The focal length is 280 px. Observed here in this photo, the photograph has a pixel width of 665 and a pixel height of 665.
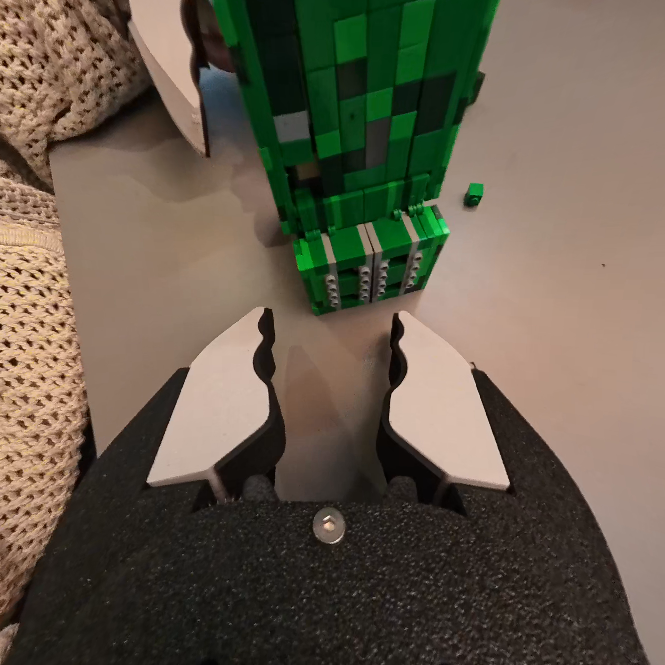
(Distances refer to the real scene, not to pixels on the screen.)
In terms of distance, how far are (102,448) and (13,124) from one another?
0.259 meters

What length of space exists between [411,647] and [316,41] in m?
0.115

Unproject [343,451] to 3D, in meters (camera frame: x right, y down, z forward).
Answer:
(0.005, 0.059, 0.138)

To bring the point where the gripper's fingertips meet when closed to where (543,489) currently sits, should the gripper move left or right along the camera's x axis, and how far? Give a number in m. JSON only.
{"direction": "right", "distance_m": 0.044}

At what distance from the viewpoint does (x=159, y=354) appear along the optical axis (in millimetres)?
165

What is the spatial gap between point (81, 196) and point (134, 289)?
4.15 inches

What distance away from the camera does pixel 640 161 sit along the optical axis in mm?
177

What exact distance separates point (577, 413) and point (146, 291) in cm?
25.1

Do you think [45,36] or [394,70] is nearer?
[394,70]

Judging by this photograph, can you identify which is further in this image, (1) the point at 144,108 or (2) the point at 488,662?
(1) the point at 144,108

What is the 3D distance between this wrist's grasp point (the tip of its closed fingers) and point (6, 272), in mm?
214

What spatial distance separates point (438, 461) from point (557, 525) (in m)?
0.023

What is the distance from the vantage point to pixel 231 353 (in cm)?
9.6

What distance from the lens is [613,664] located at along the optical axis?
3.9 centimetres

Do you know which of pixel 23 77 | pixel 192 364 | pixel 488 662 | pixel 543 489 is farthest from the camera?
pixel 23 77

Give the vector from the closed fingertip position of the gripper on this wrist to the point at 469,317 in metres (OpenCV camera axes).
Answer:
(0.075, 0.001, 0.011)

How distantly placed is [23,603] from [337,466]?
259mm

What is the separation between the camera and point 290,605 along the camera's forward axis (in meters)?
0.041

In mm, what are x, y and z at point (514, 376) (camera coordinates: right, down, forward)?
(93, 22, 142)

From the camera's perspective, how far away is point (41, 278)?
186mm

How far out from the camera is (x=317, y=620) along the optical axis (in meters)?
0.039

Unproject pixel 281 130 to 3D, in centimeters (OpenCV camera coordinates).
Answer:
(-1.5, -5.9, 8.2)

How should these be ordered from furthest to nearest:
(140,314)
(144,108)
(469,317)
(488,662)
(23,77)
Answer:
1. (144,108)
2. (23,77)
3. (140,314)
4. (469,317)
5. (488,662)

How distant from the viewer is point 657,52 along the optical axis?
0.208m

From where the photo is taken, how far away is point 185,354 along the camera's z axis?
6.43 inches

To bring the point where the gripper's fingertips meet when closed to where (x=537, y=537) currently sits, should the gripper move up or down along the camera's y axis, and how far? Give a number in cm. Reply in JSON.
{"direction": "down", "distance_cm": 4.7}

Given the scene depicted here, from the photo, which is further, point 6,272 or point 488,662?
point 6,272
